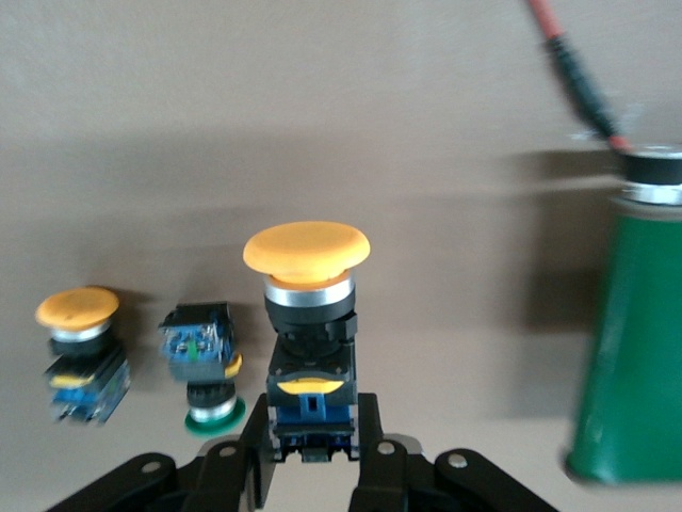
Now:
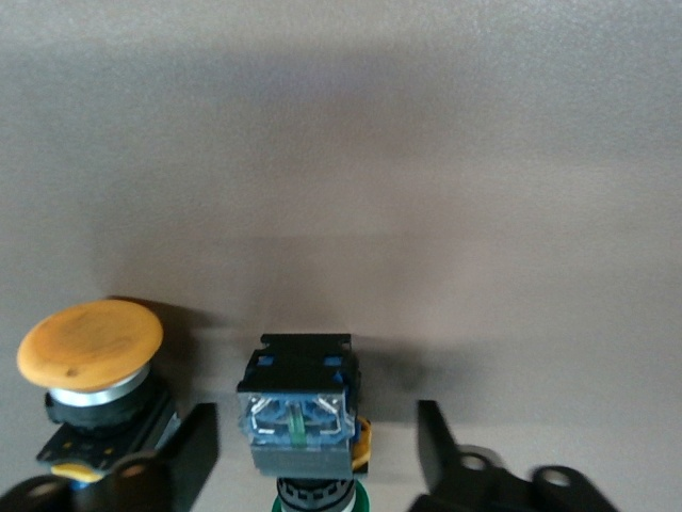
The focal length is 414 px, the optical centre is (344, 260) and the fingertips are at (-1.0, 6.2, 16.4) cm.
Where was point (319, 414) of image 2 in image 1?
[203, 338]
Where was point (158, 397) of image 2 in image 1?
[115, 345]
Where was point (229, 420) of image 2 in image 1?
[157, 353]
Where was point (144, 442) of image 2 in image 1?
[106, 369]
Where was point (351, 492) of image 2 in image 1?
[230, 394]
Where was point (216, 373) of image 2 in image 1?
[151, 333]
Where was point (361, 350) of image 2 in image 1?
[233, 311]
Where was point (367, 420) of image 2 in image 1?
[239, 354]
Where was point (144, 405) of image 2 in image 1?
[107, 346]
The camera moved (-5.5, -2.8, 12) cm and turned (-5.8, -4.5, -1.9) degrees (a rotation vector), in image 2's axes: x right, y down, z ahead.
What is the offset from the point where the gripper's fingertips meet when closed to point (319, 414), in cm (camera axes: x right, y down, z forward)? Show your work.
In image 1: (203, 338)
Lens distortion: small
Without the rotation = (203, 338) rotated by (5.8, 4.5, 1.9) degrees = (238, 290)
Disparity in y = 290 - 414 = -124 px
Pixels from centre = 290 - 260 = 30 px
Depth = (focal length × move down - pixels from centre × move ahead) / disparity = (414 × (-2.8) - 30 × 12) / (-124) = (-1159.2 - 360) / (-124) = -1519.2 / (-124) = 12.3 cm
Right of the camera = (x - centre x) × depth / focal length = (319 - 344) × 12.3 / 414 = -0.7 cm
Down from the camera = (y - centre y) × depth / focal length = (414 - 260) × 12.3 / 414 = 4.6 cm
Offset = (right, down, depth) - fingertips = (-0.7, 4.6, 12.3) - (-1.0, 6.2, 16.4) = (0.3, -1.6, -4.1) cm
Between the fingers? no
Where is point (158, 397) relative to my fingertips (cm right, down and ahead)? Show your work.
In image 1: (115, 345)
Lens distortion: small
Without the rotation = (115, 345) rotated by (5.8, 4.5, 1.9) degrees = (157, 293)
Disparity in y = 293 - 397 = -104 px
Pixels from centre = 293 - 260 = 33 px
Depth = (focal length × move down - pixels from centre × move ahead) / disparity = (414 × (-2.8) - 33 × 12) / (-104) = (-1159.2 - 396) / (-104) = -1555.2 / (-104) = 15.0 cm
Right of the camera = (x - centre x) × depth / focal length = (158 - 344) × 15.0 / 414 = -6.7 cm
Down from the camera = (y - centre y) × depth / focal length = (397 - 260) × 15.0 / 414 = 5.0 cm
Offset = (right, down, depth) - fingertips = (-6.7, 5.0, 15.0) - (-1.0, 6.2, 16.4) = (-5.7, -1.2, -1.4) cm
Between the fingers? no
